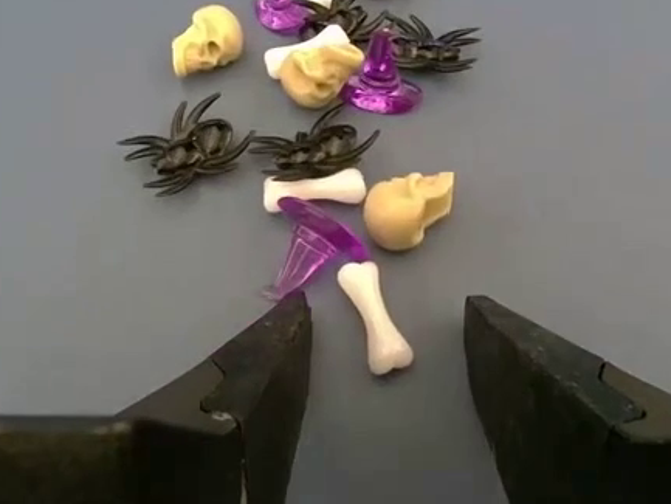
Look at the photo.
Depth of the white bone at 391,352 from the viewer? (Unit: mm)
104 millimeters
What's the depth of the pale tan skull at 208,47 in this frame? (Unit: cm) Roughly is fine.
14 centimeters
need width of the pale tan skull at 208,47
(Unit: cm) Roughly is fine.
2 centimeters
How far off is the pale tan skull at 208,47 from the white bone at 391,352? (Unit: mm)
99 millimeters
